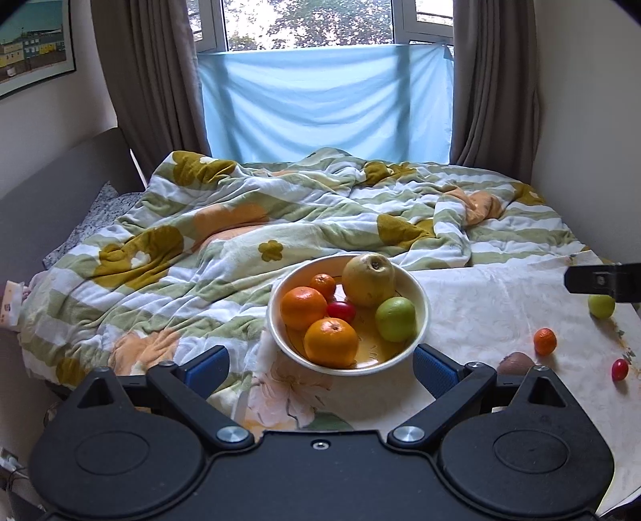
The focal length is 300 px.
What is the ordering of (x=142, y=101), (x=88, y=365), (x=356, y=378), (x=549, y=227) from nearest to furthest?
(x=356, y=378)
(x=88, y=365)
(x=549, y=227)
(x=142, y=101)

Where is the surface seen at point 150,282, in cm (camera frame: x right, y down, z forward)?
(-49.1, 0.7, 76.2)

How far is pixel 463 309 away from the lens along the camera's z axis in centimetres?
37.8

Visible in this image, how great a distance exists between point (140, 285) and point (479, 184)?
1.288m

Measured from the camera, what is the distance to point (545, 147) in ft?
3.330

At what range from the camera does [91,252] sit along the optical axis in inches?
27.77

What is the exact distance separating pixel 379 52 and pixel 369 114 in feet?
1.132

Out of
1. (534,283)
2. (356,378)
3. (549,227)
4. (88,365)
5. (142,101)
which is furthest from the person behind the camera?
(142,101)

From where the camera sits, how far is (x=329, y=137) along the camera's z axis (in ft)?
4.678

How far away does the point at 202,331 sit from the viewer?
2.038 feet

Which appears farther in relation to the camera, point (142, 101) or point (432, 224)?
point (142, 101)

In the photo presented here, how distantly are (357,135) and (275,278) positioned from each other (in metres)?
1.053

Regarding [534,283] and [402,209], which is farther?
[402,209]

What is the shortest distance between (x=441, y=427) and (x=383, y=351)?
27.7 cm

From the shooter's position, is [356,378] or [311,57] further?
[311,57]

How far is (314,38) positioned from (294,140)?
0.574 m

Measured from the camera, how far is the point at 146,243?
2.693 feet

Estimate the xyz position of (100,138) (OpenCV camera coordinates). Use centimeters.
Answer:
(-105.2, -68.0, 101.5)

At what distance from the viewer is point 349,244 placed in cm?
80.6

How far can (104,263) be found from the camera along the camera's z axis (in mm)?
709

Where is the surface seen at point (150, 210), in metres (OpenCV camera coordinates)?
(-0.598, -0.246, 0.912)

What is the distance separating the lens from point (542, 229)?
798 mm

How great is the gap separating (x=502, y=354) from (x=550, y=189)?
1233 mm
